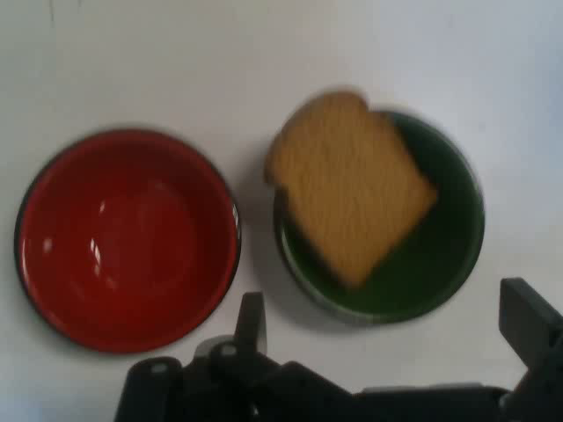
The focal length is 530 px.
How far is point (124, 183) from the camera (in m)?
0.411
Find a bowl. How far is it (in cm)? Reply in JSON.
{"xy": [127, 236], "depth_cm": 41.8}
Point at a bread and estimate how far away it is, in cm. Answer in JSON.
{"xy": [354, 185], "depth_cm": 37.1}
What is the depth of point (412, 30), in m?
0.454
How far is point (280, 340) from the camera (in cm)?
43.0
